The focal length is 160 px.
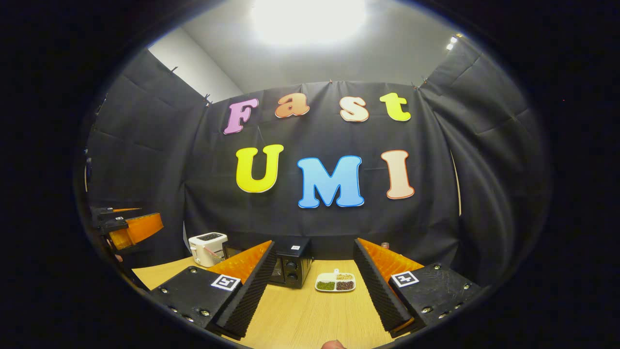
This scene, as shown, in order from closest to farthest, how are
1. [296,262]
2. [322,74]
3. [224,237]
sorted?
[296,262] < [224,237] < [322,74]

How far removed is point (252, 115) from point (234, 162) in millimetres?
424

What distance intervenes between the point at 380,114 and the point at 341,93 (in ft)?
1.125

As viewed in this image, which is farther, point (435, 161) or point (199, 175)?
point (199, 175)

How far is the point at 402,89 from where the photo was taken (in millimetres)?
920

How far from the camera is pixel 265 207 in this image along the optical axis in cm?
84.1

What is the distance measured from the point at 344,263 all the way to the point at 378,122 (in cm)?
94.3

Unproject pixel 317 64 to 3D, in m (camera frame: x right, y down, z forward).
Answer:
(0.098, -2.092, 1.909)

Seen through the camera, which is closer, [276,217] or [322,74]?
[276,217]

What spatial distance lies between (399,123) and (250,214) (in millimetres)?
1128

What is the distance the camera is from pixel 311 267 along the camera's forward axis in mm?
646

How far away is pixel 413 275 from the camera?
60mm

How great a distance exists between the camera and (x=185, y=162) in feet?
3.077

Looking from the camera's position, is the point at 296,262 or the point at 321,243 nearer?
the point at 296,262

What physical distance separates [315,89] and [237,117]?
0.640m

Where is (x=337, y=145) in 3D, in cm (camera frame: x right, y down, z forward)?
(14.6, -20.4, 85.4)

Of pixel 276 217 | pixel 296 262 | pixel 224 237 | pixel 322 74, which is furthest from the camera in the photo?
pixel 322 74

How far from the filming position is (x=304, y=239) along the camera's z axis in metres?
0.631

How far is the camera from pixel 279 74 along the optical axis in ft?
6.970

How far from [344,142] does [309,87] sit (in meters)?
0.629

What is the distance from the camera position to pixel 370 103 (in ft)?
2.995

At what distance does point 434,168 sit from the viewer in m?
0.720

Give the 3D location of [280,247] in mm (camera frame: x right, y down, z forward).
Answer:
(-118, 301, 526)
